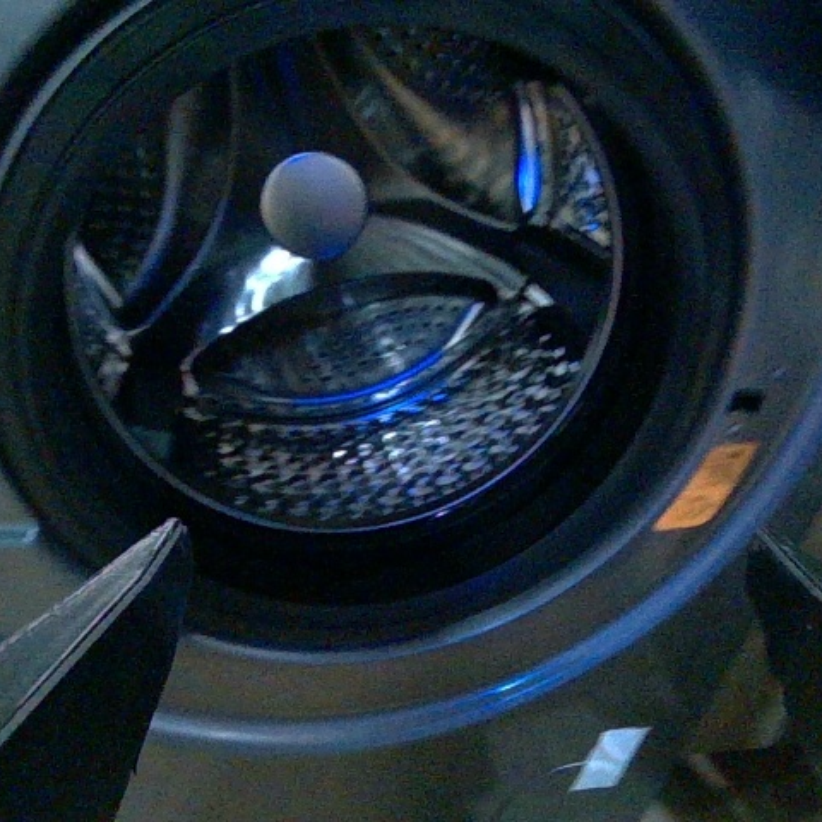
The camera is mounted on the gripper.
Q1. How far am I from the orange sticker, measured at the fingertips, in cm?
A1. 31.5 centimeters

